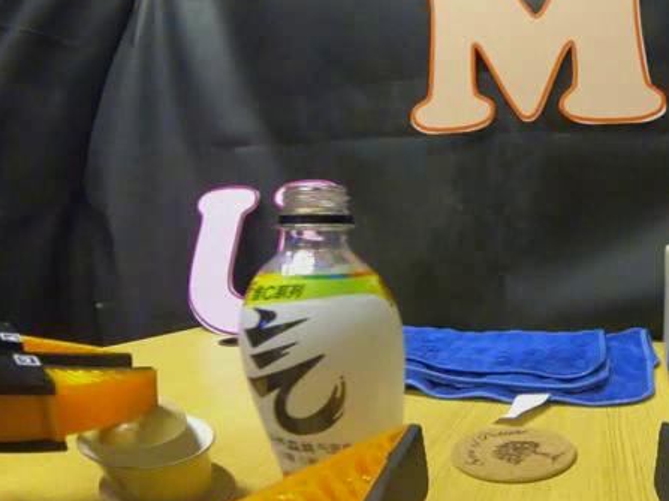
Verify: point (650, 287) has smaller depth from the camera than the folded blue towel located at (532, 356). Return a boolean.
False
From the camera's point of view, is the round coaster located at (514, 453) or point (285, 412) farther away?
The round coaster located at (514, 453)
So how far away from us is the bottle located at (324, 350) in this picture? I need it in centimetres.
16.5 cm
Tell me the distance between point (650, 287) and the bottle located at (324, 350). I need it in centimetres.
66.1 cm
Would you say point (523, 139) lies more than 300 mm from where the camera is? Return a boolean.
True
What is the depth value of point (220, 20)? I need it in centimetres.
96.2 cm
